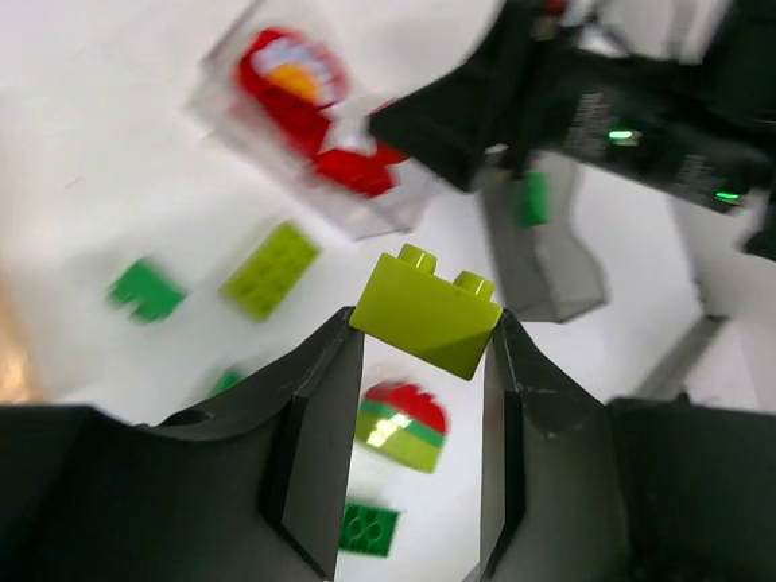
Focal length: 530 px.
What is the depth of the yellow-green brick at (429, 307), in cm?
13.1
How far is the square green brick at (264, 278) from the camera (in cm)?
34.8
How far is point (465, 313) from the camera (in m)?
0.123
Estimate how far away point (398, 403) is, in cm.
37.5
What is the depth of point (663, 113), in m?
0.251
